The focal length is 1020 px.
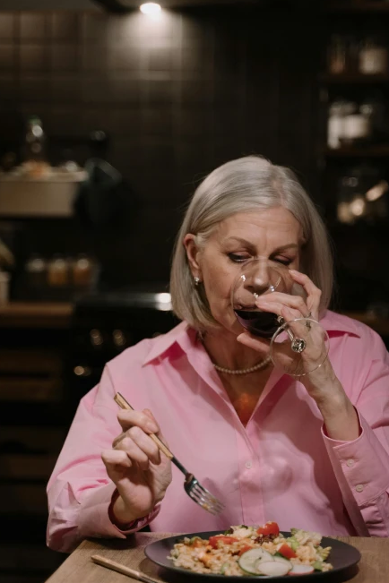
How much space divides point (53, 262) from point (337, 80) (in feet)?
5.03

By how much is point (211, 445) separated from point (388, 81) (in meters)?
2.96

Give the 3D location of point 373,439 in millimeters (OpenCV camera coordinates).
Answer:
(296, 245, 1694)

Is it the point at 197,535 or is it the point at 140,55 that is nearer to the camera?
the point at 197,535

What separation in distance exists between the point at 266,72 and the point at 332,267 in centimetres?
304

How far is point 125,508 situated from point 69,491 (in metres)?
0.19

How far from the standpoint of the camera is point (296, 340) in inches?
63.9

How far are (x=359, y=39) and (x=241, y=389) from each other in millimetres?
3055

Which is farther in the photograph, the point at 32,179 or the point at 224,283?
the point at 32,179

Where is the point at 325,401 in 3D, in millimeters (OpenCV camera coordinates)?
(214, 180, 1668)

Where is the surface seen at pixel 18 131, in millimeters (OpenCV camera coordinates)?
(-862, -785, 5013)

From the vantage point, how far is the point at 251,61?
4.88 meters

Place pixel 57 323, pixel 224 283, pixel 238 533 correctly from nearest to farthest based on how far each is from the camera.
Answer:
pixel 238 533 < pixel 224 283 < pixel 57 323

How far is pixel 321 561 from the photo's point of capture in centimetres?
142

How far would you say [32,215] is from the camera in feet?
16.3

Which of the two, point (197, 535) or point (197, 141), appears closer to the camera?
point (197, 535)

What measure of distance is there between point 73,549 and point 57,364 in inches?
107

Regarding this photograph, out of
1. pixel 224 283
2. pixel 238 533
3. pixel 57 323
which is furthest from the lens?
pixel 57 323

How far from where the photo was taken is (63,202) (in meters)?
4.90

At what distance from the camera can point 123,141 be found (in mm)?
4996

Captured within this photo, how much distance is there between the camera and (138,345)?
2063 mm

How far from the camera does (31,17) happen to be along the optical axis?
16.4 ft

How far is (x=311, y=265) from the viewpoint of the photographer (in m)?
1.98
